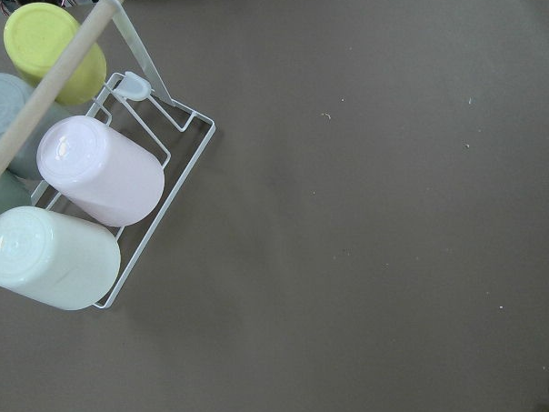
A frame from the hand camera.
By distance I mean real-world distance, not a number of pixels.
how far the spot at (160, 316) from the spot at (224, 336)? 69 mm
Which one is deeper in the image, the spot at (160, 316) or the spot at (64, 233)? The spot at (160, 316)
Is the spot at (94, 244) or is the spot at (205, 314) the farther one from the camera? The spot at (205, 314)
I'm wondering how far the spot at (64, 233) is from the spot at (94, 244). 34 mm
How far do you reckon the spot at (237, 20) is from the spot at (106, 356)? 403 mm
